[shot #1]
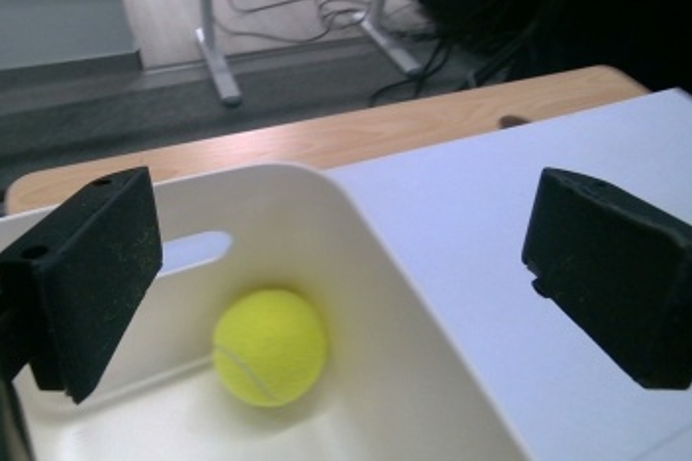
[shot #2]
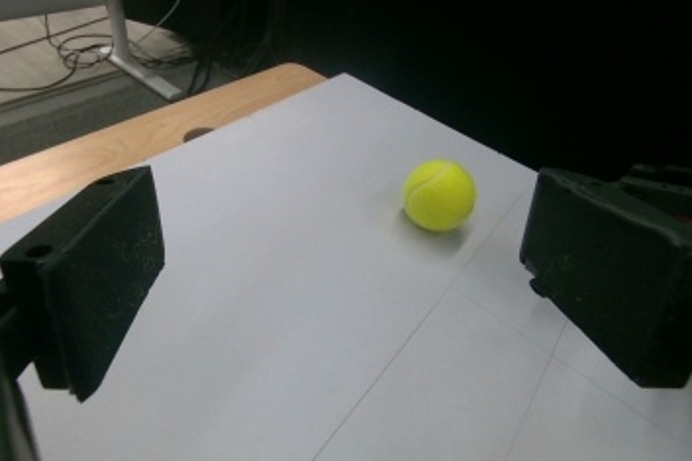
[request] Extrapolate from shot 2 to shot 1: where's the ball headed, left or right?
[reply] left
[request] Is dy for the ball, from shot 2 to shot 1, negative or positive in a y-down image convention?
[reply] positive
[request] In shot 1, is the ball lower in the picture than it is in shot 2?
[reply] yes
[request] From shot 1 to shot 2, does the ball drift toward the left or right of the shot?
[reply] right
